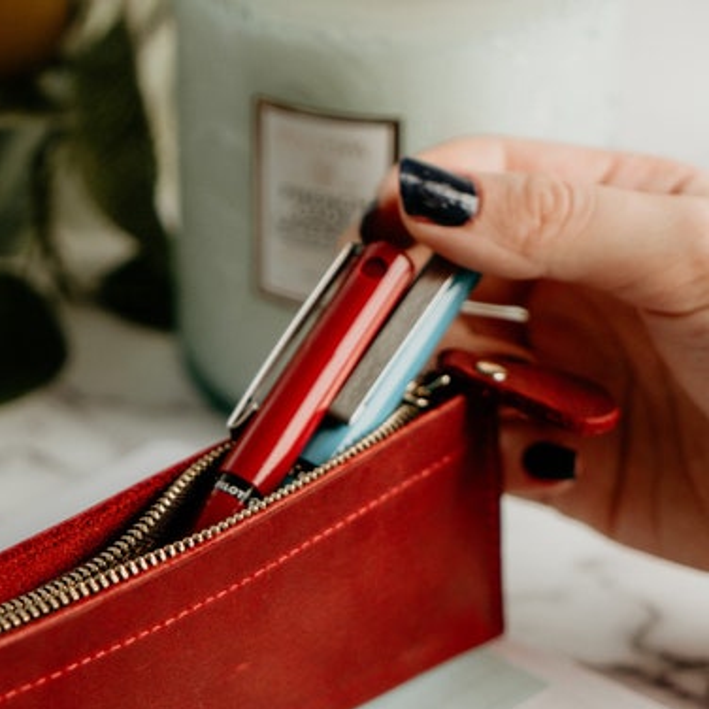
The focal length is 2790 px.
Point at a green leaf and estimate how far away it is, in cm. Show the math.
Location: (115, 136)
Endpoints: (98, 36), (146, 249)
Span in pixels = √((146 − 98)² + (249 − 36)²) = 218 px
Actual span ≈ 6.2 cm
Depth = focal length × actual span / span in pixels = 2790 × 6.2 / 218 = 79.3 cm
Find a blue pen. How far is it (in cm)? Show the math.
Location: (393, 361)
Endpoints: (304, 468), (461, 268)
Span in pixels = √((461 − 304)² + (468 − 268)²) = 254 px
Actual span ≈ 5.7 cm
Depth = focal length × actual span / span in pixels = 2790 × 5.7 / 254 = 62.6 cm
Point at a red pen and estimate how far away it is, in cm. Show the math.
Location: (308, 376)
Endpoints: (206, 527), (395, 247)
Span in pixels = √((395 − 206)² + (527 − 247)²) = 338 px
Actual span ≈ 7.5 cm
Depth = focal length × actual span / span in pixels = 2790 × 7.5 / 338 = 61.9 cm
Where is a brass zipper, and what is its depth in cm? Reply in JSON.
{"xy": [65, 585], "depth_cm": 57.9}
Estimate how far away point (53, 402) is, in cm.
81.2
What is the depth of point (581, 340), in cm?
71.0
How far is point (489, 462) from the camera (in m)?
0.651
